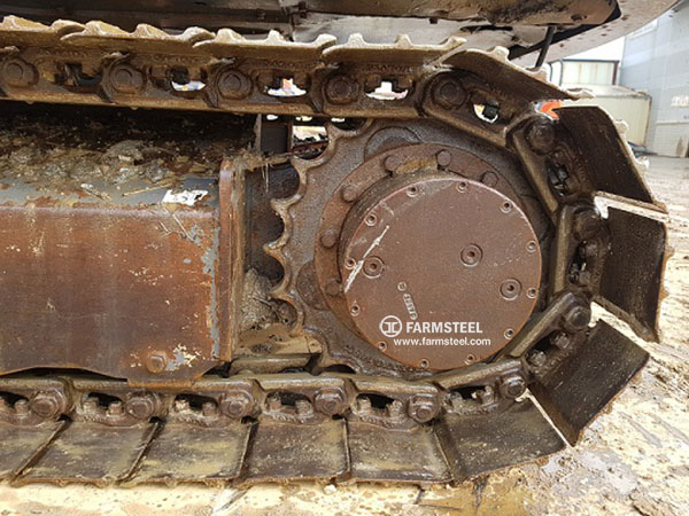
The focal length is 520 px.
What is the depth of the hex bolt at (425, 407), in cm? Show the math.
Edges: (407, 408), (440, 408)
Actual span ~ 6.7 cm
Apparent span = 440 - 407 = 33 px
Distance = focal length * actual span / apparent span = 520 * 6.7 / 33 = 105.6 cm
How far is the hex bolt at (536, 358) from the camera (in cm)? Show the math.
Edges: (527, 359), (547, 359)
Actual span ~ 4.1 cm
Apparent span = 547 - 527 = 20 px
Distance = focal length * actual span / apparent span = 520 * 4.1 / 20 = 106.6 cm
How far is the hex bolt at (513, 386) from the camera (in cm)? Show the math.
Edges: (497, 387), (526, 387)
Actual span ~ 5.9 cm
Apparent span = 526 - 497 = 29 px
Distance = focal length * actual span / apparent span = 520 * 5.9 / 29 = 105.8 cm
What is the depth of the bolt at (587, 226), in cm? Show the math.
Edges: (585, 207), (585, 242)
Actual span ~ 6.7 cm
Apparent span = 242 - 207 = 35 px
Distance = focal length * actual span / apparent span = 520 * 6.7 / 35 = 99.5 cm
